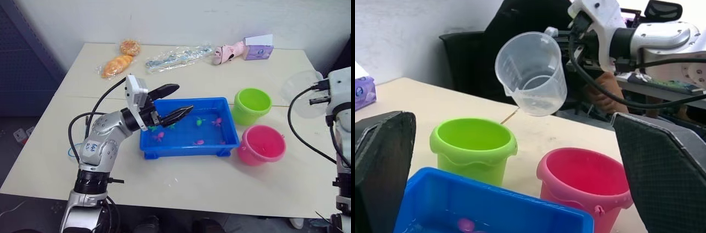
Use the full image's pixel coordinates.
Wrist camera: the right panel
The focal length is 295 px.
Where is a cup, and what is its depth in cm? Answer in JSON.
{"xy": [533, 72], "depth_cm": 42.6}
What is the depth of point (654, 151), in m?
0.075
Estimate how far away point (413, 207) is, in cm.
30.9
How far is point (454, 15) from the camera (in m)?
1.084
